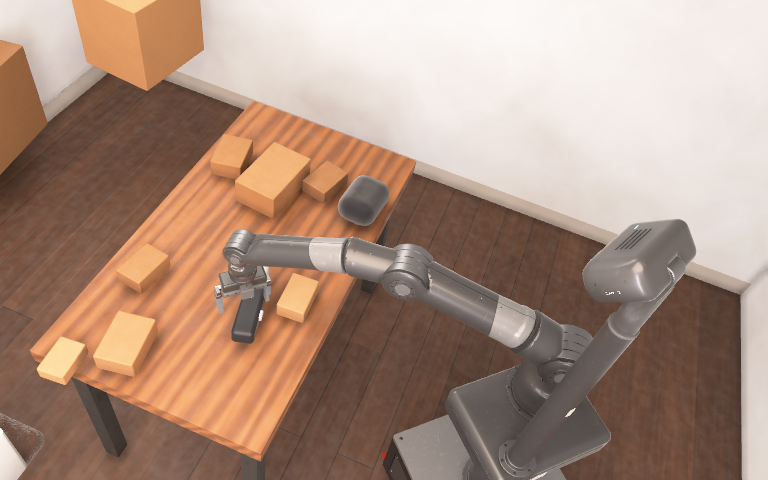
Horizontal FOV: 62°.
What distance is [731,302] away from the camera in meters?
3.009

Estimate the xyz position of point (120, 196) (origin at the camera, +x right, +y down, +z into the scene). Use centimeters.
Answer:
(-118.6, -19.6, 287.7)

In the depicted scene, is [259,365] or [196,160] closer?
[259,365]

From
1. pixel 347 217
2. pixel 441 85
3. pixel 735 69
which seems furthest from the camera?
pixel 441 85

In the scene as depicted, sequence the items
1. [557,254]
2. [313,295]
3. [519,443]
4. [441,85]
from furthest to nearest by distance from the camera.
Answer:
1. [557,254]
2. [441,85]
3. [313,295]
4. [519,443]

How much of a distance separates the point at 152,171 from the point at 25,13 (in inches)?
32.78

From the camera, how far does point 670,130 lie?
259.3 cm

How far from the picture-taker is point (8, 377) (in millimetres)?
2272

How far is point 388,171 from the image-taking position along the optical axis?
86.22 inches

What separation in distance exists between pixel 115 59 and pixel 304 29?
0.841m

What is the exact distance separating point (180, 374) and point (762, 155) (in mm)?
2309

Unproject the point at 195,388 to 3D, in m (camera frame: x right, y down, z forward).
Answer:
(-0.468, 0.369, 1.589)

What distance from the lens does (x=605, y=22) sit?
7.830 ft

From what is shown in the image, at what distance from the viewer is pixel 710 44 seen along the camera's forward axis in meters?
2.307

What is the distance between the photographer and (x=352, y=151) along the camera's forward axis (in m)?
2.228

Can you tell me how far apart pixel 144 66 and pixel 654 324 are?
2.393 m

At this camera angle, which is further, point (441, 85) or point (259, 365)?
point (441, 85)

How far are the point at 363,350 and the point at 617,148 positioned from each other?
1.378 metres

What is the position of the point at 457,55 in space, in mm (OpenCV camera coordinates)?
(311, -780, 2704)

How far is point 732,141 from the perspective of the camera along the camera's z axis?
2.531 m

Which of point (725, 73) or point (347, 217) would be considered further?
point (725, 73)

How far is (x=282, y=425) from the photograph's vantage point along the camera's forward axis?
90.82 inches

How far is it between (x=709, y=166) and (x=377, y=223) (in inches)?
59.76
